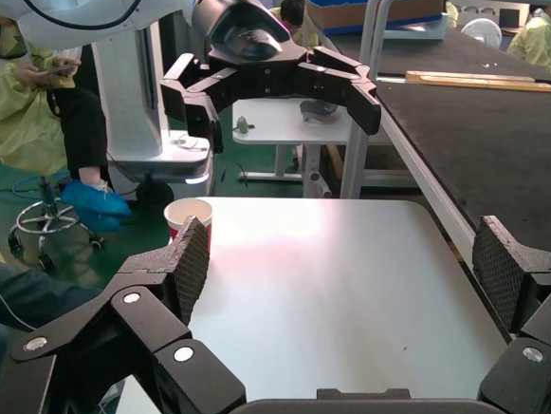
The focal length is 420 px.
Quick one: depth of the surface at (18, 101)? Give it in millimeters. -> 1566 millimeters
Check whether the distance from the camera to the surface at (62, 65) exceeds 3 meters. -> no
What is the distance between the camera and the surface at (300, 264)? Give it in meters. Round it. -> 0.78 meters
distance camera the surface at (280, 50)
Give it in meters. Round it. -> 0.32 meters
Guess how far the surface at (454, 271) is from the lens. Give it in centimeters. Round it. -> 75 centimeters
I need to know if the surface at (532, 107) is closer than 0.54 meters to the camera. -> no
